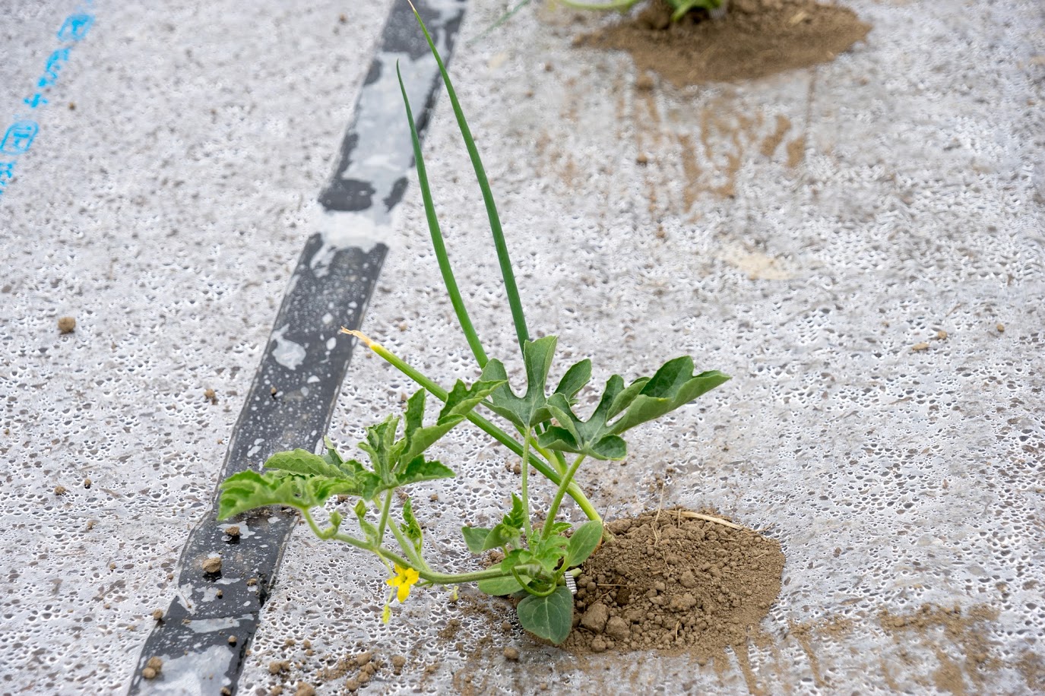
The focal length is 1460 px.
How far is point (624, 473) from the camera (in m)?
1.180
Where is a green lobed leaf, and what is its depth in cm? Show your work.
Location: (278, 491)
Endpoints: (220, 496), (359, 485)
Size in the image = √((359 - 220)² + (496 - 485)²) = 139 px
Physical size ≈ 8.5 cm
Distance from the camera = focal length · physical size / size in the image = 1460 · 8.5 / 139 = 89.3 cm
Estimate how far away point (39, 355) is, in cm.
126.6
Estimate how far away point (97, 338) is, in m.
1.287
